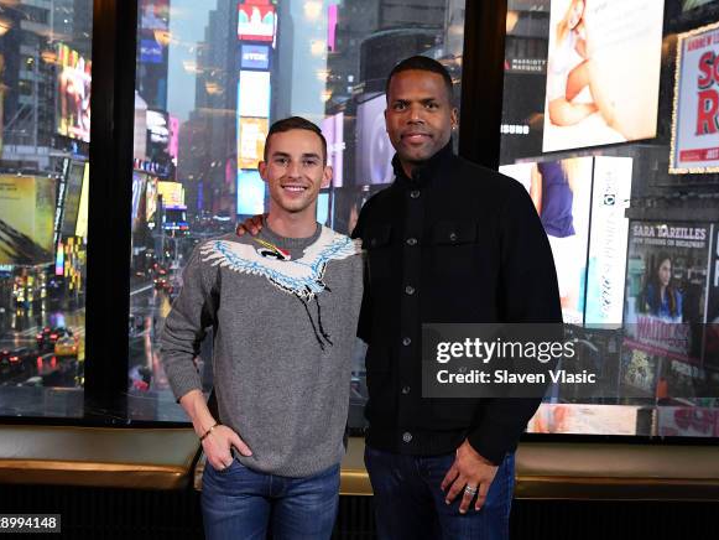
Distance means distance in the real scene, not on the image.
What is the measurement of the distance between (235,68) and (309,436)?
1.74 m

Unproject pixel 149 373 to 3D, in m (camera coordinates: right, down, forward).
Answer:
(-0.80, 0.39, 2.85)

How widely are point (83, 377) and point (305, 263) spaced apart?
167 cm

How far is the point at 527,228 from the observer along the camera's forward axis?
4.75 feet

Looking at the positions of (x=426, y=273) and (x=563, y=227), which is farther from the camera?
(x=563, y=227)

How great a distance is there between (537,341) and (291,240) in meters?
0.53

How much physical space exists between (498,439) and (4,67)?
232 cm

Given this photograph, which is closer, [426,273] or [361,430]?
[426,273]

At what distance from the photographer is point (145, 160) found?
2777 mm

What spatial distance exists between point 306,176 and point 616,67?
1751 millimetres

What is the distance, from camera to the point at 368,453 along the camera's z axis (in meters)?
1.58

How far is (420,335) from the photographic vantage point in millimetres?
1509

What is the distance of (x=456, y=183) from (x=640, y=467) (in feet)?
4.70

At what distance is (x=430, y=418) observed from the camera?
58.0 inches

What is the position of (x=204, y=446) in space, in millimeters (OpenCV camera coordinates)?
(-300, 342, 1449)

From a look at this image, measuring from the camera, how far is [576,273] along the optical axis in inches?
109

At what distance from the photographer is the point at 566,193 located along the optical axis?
2775 millimetres

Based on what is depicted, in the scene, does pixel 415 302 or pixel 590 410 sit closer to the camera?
pixel 415 302

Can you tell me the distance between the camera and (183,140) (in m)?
2.76

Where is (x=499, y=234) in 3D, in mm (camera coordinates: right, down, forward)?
(274, -69, 1468)

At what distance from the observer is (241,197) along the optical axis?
280 centimetres
